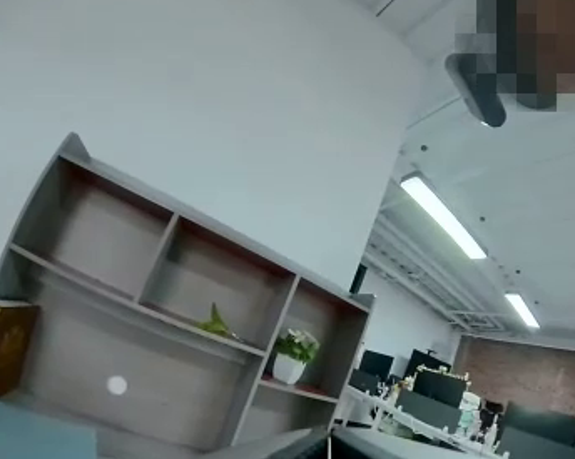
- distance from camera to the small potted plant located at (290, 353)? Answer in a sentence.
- From where the picture was taken, the small potted plant located at (290, 353) is about 0.58m away.
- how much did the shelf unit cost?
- i can't tell its price from a photo.
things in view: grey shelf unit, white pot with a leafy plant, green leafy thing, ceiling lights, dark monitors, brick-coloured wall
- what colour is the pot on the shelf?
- white
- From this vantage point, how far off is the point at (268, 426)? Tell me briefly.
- Measured from the camera, the point at (268, 426) is 0.59m away.
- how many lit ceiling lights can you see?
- there are two lit ceiling lights.
